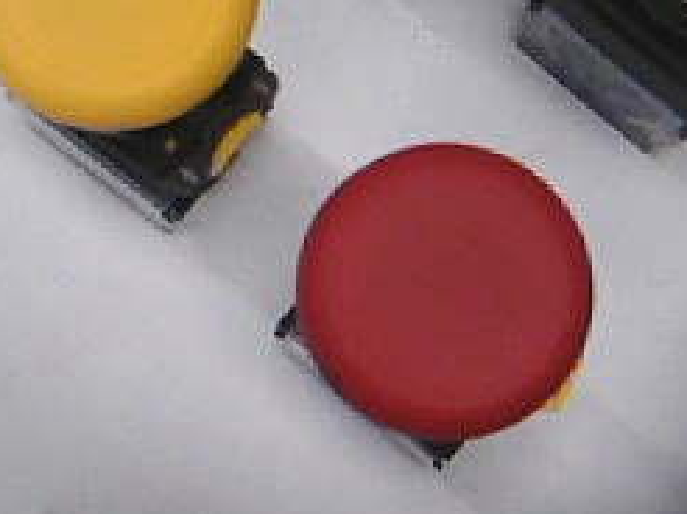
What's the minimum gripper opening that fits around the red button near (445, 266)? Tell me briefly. Width-wise, the red button near (445, 266) comes in at 0.038 m.
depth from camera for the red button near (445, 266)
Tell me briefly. The estimated depth of the red button near (445, 266) from the camera is 0.176 m.
